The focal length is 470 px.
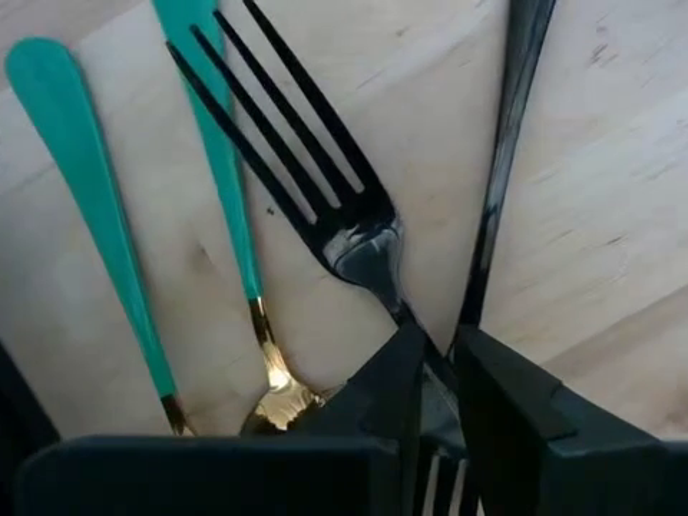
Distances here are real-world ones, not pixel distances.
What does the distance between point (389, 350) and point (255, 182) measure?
6.3 centimetres

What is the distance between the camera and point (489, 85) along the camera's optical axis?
0.384 feet

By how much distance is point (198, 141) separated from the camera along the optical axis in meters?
0.13

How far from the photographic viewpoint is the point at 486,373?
73mm

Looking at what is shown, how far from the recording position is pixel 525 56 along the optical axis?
11.2 centimetres

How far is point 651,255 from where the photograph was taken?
11.6cm

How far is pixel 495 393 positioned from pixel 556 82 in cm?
8.7

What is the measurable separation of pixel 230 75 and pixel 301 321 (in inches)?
2.61

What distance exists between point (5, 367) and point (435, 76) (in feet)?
0.47

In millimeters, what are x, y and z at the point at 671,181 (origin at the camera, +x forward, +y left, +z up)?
(114, -86, 20)

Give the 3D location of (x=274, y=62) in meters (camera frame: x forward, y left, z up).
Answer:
(0.122, 0.018, 0.051)

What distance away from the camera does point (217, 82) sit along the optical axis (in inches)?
4.84

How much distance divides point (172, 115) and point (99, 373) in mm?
75

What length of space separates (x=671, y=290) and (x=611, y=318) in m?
0.02

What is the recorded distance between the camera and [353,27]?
4.72 inches

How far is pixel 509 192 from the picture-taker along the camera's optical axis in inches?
4.71

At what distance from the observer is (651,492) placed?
0.03 metres

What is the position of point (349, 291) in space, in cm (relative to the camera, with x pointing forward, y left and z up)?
(12.5, -0.2, -0.9)
